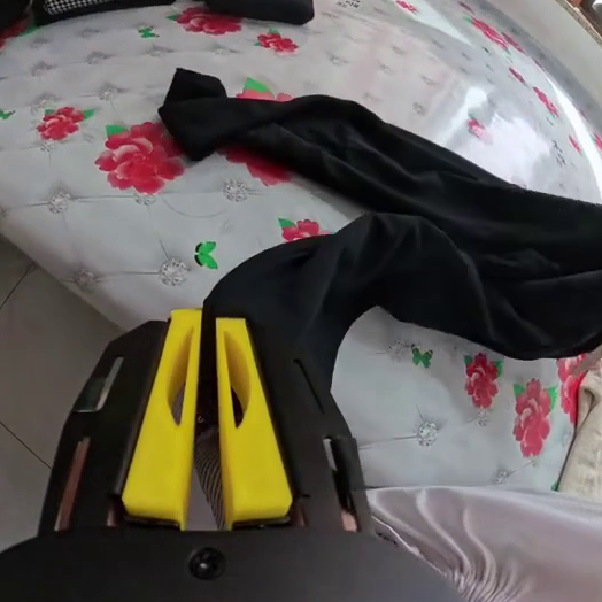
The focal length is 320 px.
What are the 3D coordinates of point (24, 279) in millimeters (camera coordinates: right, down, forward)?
(-1133, -102, 1005)

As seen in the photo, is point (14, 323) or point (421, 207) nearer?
point (421, 207)

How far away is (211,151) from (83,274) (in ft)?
0.838

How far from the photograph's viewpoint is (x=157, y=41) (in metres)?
0.489

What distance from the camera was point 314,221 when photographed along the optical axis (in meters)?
0.454

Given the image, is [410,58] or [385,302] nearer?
[385,302]

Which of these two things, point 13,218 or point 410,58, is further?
point 410,58

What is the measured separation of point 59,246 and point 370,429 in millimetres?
479

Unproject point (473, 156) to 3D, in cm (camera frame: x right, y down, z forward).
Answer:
(39.7, -30.9, 64.1)

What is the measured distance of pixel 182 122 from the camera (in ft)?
1.345

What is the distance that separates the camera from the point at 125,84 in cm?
43.8

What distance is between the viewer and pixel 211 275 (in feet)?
1.259

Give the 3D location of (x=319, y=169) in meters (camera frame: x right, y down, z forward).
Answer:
(0.034, -0.192, 0.460)

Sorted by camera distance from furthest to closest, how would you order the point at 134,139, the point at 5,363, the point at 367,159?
the point at 5,363, the point at 367,159, the point at 134,139

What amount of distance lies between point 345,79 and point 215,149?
0.353 metres

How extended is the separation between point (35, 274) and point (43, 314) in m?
0.185

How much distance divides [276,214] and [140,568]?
0.434 m

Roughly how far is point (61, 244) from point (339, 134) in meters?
0.449

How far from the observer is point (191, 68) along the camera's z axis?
0.485 metres

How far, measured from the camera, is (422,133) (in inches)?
23.67

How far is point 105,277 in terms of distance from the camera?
0.350 meters

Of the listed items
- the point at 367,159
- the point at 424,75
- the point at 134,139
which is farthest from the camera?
the point at 424,75

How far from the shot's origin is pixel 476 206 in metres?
0.523
